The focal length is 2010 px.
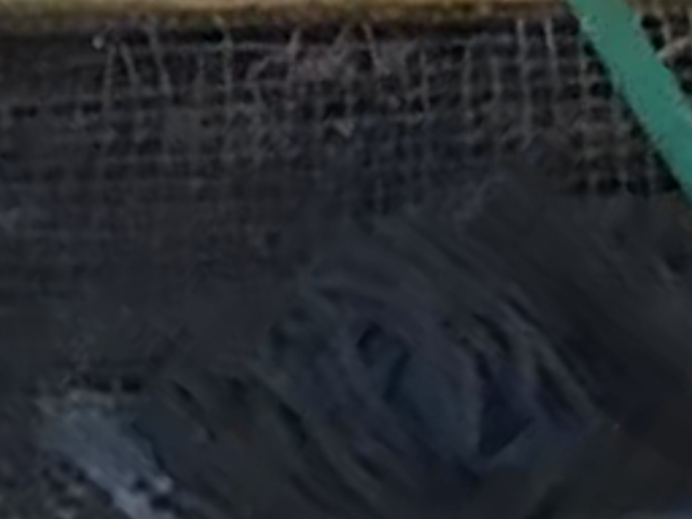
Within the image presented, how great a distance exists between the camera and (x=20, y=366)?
0.707 meters

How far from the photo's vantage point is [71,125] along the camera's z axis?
786mm

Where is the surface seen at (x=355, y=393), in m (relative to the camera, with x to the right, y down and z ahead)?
(0.003, 0.043, 0.645)

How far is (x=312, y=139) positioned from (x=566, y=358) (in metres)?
0.176

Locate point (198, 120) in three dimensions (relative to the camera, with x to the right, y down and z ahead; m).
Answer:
(-0.058, -0.055, 0.792)

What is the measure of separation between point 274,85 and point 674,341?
0.208 metres

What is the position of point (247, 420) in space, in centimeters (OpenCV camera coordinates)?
(-3.1, 5.1, 63.9)

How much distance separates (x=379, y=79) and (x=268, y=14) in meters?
0.054

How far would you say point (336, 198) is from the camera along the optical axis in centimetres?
77.8

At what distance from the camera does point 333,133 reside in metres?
0.795

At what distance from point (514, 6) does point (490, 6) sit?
0.033 feet

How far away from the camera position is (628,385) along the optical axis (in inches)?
25.89

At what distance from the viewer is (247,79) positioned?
806 mm

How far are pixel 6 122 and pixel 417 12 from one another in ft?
0.569

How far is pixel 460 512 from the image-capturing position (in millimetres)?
619

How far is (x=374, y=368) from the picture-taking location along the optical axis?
0.650 meters

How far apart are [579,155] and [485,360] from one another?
0.161m

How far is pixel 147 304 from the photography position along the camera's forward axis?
734mm
